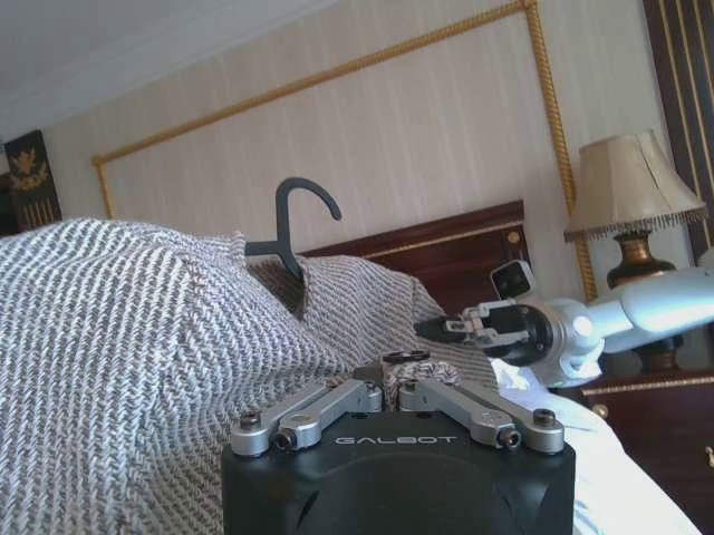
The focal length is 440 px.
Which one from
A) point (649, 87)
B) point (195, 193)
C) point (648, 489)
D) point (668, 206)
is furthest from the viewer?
point (195, 193)

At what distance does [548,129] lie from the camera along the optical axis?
1.795 meters

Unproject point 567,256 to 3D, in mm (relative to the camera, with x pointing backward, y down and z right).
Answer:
(-1809, -68, 859)

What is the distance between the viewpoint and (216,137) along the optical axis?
2.253 meters

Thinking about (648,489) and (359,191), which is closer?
(648,489)

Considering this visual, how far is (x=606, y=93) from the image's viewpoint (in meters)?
1.720

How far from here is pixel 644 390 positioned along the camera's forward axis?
1277 mm

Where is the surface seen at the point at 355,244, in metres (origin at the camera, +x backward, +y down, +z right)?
(-2.022, -0.131, -0.019)

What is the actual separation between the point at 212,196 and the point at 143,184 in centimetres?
45.3

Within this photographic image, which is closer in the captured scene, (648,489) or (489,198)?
(648,489)

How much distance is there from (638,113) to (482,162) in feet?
1.986

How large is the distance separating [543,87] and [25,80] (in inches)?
109.40

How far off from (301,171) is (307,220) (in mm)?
238

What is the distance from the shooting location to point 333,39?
2.028m

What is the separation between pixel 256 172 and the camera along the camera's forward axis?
2.206m

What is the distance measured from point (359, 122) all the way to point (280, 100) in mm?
424

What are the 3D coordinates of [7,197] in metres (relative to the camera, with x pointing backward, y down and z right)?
(-2.839, -0.493, -2.297)

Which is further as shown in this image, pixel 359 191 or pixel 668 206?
pixel 359 191

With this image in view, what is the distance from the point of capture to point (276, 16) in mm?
2091

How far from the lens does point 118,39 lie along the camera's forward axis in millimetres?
2300

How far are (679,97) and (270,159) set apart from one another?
173.3 cm

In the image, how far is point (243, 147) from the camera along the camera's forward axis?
2213 mm

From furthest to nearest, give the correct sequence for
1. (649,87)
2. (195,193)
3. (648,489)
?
(195,193) → (649,87) → (648,489)
